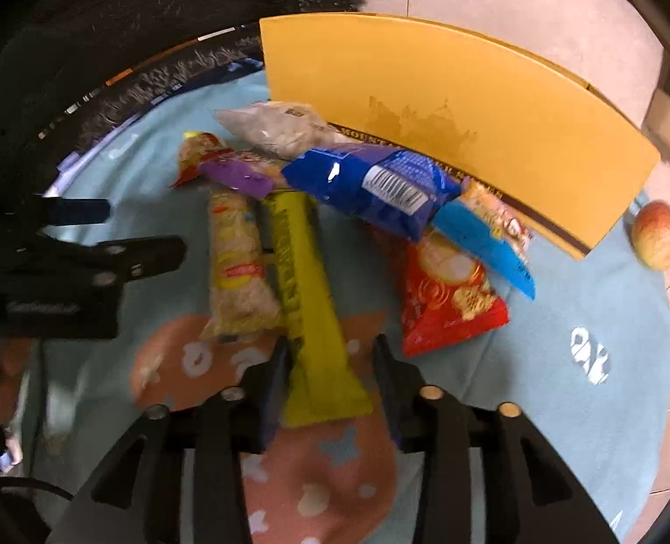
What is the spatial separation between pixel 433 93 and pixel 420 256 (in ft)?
0.376

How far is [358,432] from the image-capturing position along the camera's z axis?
10.3 cm

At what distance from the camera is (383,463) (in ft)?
0.311

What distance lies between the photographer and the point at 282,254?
0.131 meters

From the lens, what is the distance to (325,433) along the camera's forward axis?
0.104 meters

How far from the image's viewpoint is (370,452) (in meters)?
0.098

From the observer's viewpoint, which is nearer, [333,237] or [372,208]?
[372,208]

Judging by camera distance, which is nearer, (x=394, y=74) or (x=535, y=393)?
(x=535, y=393)

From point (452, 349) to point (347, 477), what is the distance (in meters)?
0.081

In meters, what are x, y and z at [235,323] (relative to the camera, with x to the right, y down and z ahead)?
(-0.045, 0.023, 0.114)

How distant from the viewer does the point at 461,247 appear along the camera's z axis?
0.374 ft

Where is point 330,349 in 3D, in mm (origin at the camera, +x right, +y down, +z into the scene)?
(-2, 33, 110)

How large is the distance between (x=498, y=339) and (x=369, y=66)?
19.4 cm

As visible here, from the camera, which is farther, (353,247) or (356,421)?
(353,247)

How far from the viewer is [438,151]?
0.566ft

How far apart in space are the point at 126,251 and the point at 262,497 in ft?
0.394

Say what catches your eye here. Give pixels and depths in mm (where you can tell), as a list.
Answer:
- yellow bar [305,286]: 121 mm
- apple [657,234]

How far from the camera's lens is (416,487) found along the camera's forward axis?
0.087 m
